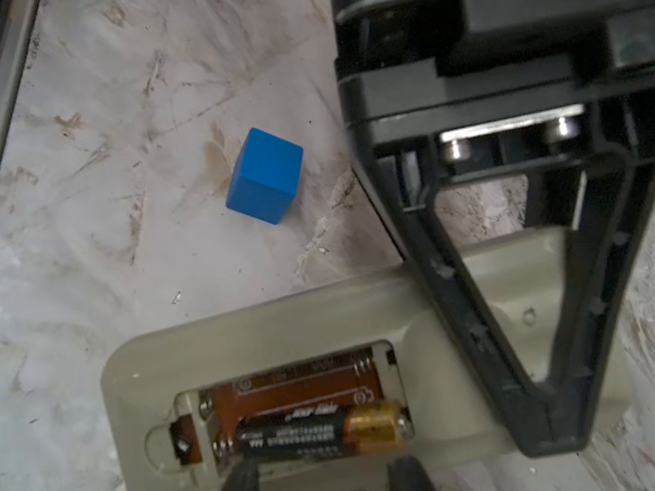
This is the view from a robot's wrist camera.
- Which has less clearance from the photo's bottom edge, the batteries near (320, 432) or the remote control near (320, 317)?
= the batteries
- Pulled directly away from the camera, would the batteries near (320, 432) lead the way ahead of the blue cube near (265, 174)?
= no
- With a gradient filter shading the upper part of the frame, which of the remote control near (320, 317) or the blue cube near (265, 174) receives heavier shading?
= the blue cube
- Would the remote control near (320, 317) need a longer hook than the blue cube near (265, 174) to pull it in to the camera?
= no
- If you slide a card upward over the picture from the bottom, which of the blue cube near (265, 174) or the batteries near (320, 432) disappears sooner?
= the batteries
